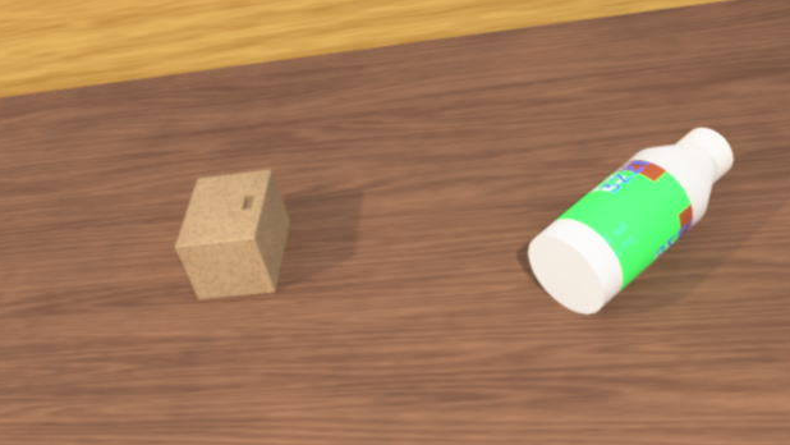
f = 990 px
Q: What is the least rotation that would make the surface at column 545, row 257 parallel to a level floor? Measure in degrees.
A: 90
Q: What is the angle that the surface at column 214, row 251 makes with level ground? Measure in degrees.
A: 90
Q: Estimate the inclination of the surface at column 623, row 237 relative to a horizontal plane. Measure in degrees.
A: 47
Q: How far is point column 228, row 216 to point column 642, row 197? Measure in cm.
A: 23.4
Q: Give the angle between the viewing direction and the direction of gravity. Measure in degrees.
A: 51
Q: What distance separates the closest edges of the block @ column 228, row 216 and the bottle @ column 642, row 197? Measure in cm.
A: 15.3
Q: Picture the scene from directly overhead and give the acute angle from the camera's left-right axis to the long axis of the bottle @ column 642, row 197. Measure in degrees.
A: 43
